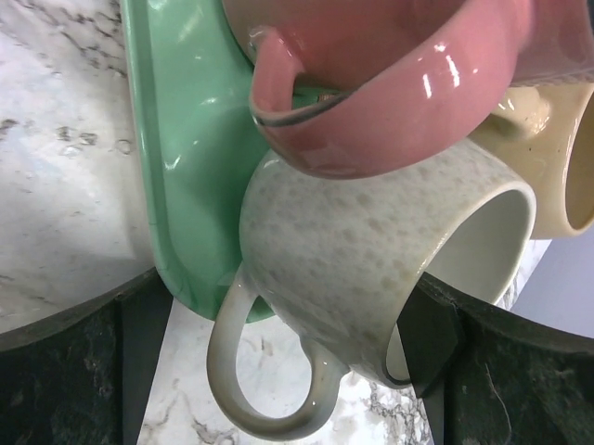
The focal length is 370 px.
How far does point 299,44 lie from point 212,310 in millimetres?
102

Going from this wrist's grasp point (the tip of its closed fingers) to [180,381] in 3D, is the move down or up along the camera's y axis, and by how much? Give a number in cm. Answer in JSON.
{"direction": "down", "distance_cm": 5.5}

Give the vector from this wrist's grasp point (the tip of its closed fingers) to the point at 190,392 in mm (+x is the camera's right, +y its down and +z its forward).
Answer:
(-45, 63, 25)

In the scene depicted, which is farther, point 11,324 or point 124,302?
point 11,324

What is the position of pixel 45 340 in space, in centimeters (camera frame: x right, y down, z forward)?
(-5.2, 2.4, 7.3)

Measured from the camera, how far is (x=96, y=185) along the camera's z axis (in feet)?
0.428

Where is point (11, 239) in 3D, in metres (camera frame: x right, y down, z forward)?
(-0.094, 0.005, 0.118)

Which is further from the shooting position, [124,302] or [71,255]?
[71,255]

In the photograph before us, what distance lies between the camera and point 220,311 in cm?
12.6

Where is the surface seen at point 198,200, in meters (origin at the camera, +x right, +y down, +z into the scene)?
(-0.039, -0.009, 0.141)

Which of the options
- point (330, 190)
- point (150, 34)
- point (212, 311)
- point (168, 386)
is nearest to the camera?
point (330, 190)

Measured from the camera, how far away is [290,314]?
0.367 ft

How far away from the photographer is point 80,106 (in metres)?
0.122

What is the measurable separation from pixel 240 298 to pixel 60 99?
0.089 metres

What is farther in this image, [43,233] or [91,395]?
[43,233]

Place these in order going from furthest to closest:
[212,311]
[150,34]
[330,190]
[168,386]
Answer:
[168,386], [212,311], [150,34], [330,190]

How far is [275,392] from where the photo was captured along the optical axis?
0.685ft

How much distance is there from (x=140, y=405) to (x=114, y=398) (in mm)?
19

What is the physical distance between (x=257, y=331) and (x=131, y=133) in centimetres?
11.4

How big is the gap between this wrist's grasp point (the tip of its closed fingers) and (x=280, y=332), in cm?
6.6

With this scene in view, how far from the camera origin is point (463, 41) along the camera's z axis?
66 millimetres

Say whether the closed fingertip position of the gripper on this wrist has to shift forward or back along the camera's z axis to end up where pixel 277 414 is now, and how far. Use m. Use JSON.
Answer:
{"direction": "forward", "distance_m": 0.065}

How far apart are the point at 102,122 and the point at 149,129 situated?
0.69 inches

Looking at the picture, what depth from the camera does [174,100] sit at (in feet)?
0.425

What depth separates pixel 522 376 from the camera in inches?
2.52

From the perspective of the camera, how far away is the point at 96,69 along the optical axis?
123 millimetres

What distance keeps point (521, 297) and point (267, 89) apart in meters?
0.427
